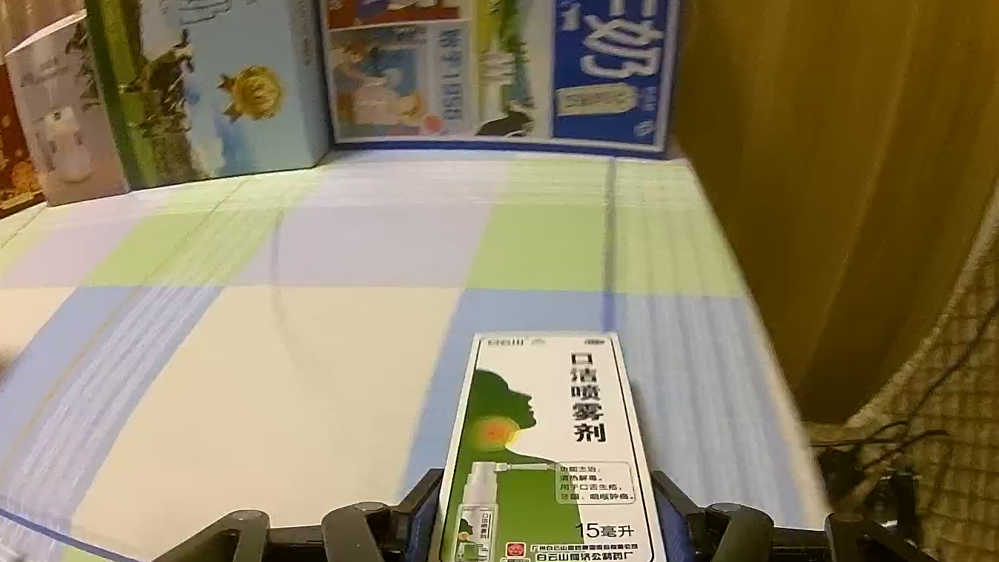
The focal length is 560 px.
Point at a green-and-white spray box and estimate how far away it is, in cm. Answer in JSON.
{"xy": [549, 537], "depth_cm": 11.3}
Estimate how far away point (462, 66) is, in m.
0.382
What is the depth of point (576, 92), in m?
0.389
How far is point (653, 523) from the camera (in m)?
0.115
